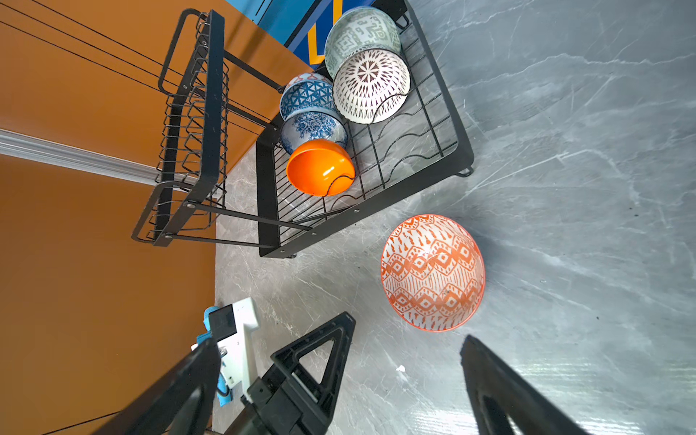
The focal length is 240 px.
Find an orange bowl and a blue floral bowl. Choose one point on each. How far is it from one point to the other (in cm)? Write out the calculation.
Orange bowl: at (320, 169), depth ≈ 42.5 cm
Blue floral bowl: at (310, 125), depth ≈ 41.0 cm
Offset in the image plane ≈ 6.8 cm
Depth offset = 42.5 - 41.0 = 1.5 cm
Total distance = √(offset in the image plane² + depth offset²) = √(6.8² + 1.5²) = 7.0 cm
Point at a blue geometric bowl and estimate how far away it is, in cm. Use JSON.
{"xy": [308, 95], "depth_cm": 41.5}
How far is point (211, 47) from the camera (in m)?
0.314
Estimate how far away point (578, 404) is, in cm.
21.3
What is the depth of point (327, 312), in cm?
43.3
